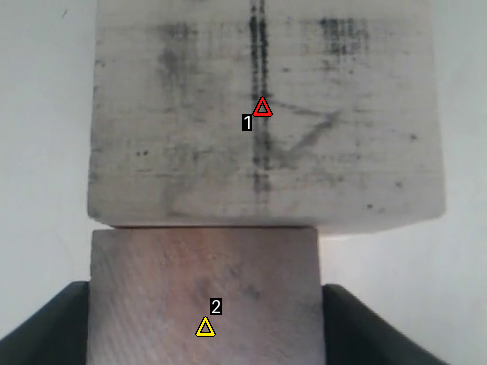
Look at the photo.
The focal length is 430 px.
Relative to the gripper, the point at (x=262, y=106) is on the right.
